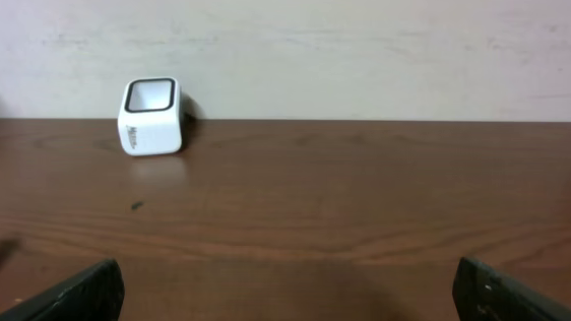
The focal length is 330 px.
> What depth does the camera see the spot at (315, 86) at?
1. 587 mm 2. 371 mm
1
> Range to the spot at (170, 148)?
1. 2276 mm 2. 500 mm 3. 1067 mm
2
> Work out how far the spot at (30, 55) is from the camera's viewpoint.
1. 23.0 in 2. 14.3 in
1
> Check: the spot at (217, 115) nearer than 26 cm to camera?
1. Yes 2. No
2
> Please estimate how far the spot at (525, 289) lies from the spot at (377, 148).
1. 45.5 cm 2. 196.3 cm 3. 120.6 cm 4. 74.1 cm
1
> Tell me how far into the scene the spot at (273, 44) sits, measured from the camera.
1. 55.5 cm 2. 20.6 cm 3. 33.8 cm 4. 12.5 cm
1
